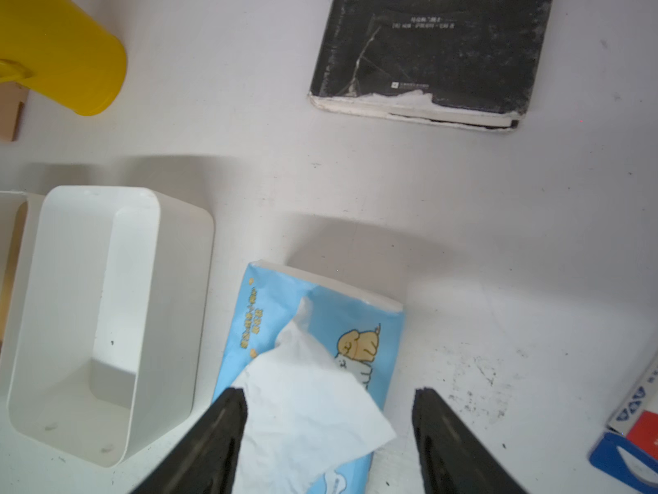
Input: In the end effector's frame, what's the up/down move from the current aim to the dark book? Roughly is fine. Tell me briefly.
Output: Should be 11 centimetres up.
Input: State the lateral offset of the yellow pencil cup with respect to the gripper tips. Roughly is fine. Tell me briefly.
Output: 25 centimetres left, more or less.
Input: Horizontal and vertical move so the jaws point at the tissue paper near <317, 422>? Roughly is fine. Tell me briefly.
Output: Move 0 centimetres left and 5 centimetres down.
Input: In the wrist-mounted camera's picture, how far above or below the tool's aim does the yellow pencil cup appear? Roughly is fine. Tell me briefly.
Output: Shift 13 centimetres up to line up.
